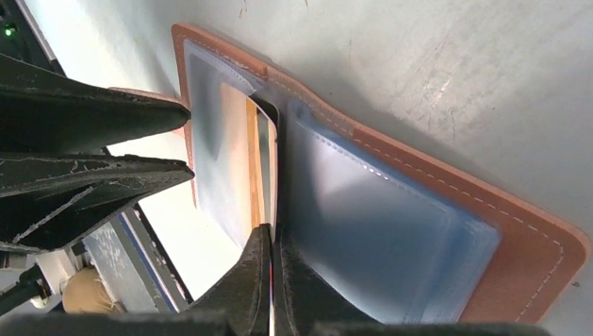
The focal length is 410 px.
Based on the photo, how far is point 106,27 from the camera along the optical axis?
0.791 ft

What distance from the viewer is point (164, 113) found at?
0.172 metres

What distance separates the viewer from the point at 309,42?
4.69 inches

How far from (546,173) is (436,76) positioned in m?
0.030

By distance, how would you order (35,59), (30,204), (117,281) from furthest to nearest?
(117,281) → (35,59) → (30,204)

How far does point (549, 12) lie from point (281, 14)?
73 mm

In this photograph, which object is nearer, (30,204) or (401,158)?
(401,158)

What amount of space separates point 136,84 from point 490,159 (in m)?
0.206

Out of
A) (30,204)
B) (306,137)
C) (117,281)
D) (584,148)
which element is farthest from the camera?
(117,281)

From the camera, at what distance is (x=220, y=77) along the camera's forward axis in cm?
15.6

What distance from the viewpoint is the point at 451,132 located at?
0.096 metres

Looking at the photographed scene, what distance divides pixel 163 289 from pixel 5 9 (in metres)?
0.331

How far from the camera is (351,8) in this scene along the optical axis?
0.343ft

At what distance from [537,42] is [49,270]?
1168 millimetres

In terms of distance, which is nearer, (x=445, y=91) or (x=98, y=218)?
(x=445, y=91)

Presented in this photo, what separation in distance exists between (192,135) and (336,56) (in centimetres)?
10.0

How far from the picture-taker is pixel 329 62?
0.383 feet

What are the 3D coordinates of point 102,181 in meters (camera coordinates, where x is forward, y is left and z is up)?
(0.155, 0.076, -0.005)

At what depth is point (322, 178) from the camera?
0.130 metres

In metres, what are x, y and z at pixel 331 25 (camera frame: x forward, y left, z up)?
(0.111, -0.009, 0.038)

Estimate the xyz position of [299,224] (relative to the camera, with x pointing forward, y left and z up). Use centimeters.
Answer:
(14.8, -0.1, -2.1)

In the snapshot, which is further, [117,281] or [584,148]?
[117,281]

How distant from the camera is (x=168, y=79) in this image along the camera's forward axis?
7.95 inches
